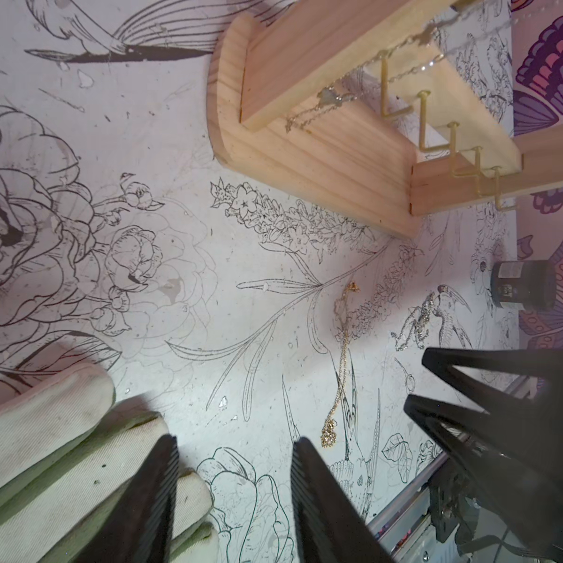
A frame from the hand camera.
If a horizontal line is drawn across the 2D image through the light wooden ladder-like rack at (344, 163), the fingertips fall below it.
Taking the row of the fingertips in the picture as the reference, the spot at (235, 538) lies below it.
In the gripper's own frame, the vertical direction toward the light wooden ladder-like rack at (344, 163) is up.
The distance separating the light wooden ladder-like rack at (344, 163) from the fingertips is 22 cm.
